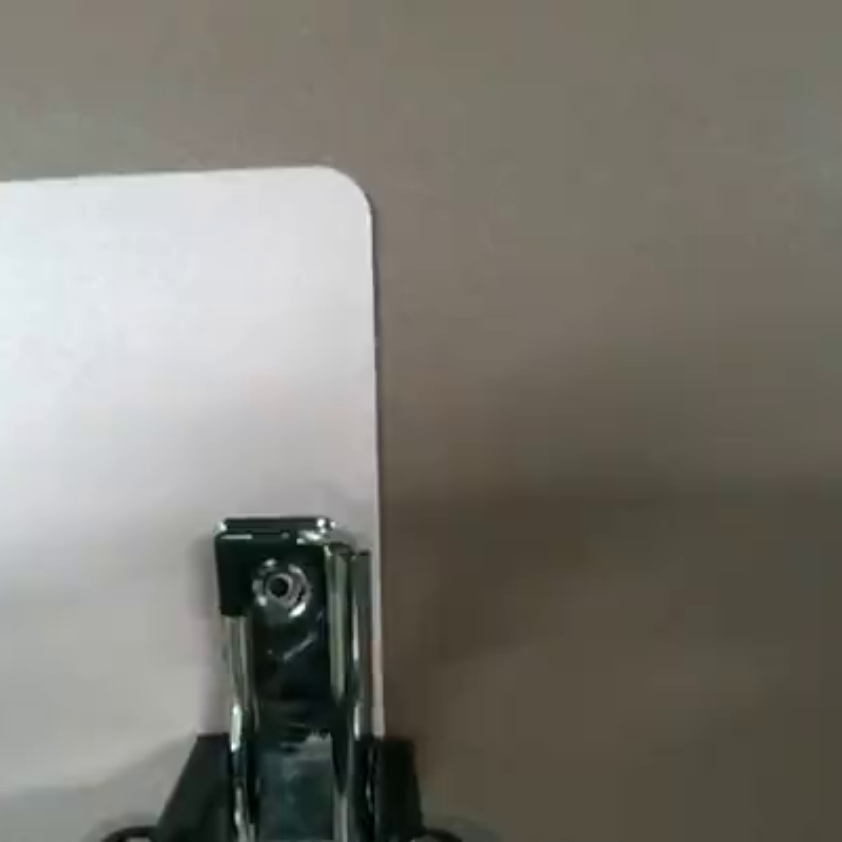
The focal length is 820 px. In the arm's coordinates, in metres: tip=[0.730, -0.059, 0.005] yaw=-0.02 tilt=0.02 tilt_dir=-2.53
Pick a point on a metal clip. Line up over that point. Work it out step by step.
Metal clip: pixel (289, 716)
Going straight down, the gripper lands at: (307, 781)
Gap right in the image ≈ -0.001 m
Gap up in the image ≈ 0.018 m
Image right, in the arm's axes = (cos(yaw), sin(yaw)) = (cos(-0.02), sin(-0.02)) = (1.000, -0.020)
Image up, in the arm's axes = (-sin(yaw), cos(yaw)) = (0.020, 1.000)
Move = gap right · image right + gap up · image up = -0.001 · (1.000, -0.020) + 0.018 · (0.020, 1.000) = (-0.001, 0.018) m
Goal = tip + move = (0.730, -0.059) + (-0.001, 0.018) = (0.729, -0.041) m
Length of the move = √((-0.001)² + 0.018²) = 0.018 m
Lined up to begin with (within 0.02 m)? 0.018 < 0.02, so yes
